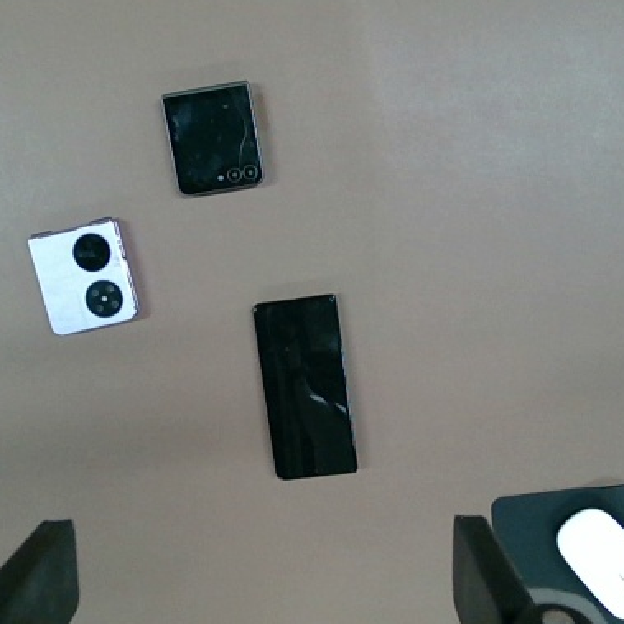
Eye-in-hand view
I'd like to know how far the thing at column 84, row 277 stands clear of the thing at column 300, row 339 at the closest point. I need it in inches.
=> 3.9 inches
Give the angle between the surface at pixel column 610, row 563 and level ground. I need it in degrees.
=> 3°
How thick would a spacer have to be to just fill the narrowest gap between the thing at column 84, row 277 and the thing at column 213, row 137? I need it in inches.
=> 2.4 inches
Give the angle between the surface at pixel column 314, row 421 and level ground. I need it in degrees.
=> 1°
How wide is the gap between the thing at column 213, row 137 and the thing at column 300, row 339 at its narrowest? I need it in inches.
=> 3.8 inches
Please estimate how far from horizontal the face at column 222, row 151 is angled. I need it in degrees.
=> 2°
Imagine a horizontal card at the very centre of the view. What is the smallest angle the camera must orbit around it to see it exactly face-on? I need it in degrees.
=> 9°
